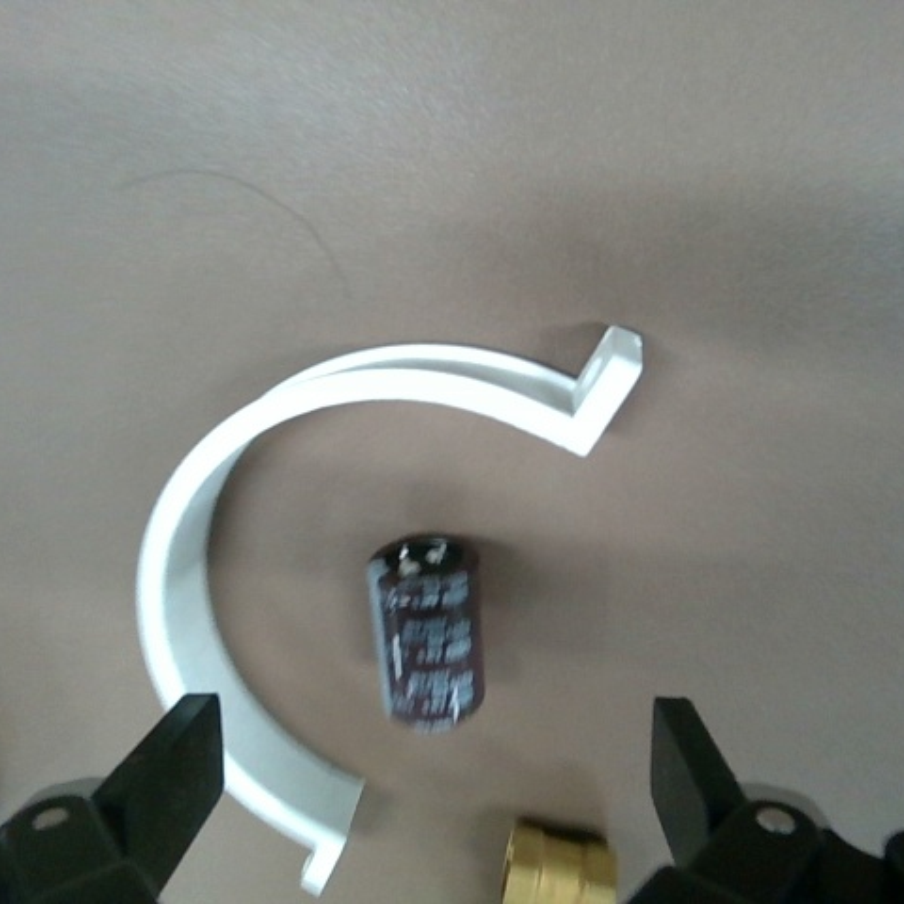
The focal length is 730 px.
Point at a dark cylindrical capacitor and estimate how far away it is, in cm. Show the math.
Position in the image: (424, 592)
Edge pixels: (421, 535), (430, 731)
Size in pixels = √((430 - 421)² + (731 - 535)²) = 196 px
Physical size ≈ 5.3 cm
Distance = focal length × physical size / size in pixels = 730 × 5.3 / 196 = 19.7 cm
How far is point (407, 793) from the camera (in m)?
0.248
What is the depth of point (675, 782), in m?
0.131
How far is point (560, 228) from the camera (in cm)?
17.6
